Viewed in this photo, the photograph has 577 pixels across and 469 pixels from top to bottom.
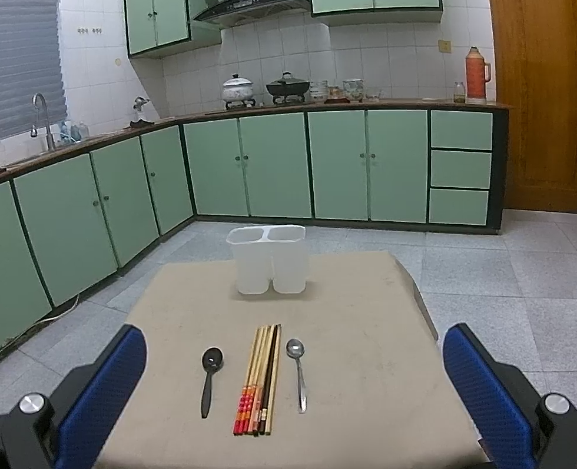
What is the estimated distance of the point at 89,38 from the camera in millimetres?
2090

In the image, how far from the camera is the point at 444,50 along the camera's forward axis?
6.884 feet

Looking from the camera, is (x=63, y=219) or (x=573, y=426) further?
(x=63, y=219)

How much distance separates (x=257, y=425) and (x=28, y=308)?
1.561 meters

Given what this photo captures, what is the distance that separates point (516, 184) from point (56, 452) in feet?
9.313

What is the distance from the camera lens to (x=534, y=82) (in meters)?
1.926

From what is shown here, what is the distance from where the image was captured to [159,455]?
386 mm

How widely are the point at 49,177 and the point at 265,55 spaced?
1.835 m

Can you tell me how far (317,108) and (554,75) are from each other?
1.740 metres

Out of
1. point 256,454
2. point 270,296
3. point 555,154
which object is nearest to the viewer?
point 256,454

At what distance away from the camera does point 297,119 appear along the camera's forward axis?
213.5cm

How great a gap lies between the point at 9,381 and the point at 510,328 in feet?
6.882

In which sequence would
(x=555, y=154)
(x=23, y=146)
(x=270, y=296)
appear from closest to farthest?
(x=270, y=296), (x=23, y=146), (x=555, y=154)

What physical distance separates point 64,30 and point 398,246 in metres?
2.659

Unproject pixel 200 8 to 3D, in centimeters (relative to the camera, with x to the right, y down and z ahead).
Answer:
(-67.1, -169.5, 228.2)

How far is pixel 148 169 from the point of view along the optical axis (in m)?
2.178

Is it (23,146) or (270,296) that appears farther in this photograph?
(23,146)

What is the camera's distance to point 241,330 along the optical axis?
635 millimetres

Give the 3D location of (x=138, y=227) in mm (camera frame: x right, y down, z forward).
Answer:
(-928, -42, 2109)

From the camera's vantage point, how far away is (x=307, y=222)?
7.881ft

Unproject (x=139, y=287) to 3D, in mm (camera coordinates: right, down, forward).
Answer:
(-807, 289, 1837)

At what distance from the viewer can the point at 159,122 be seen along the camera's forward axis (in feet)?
7.740

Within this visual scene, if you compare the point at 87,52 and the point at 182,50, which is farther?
the point at 182,50
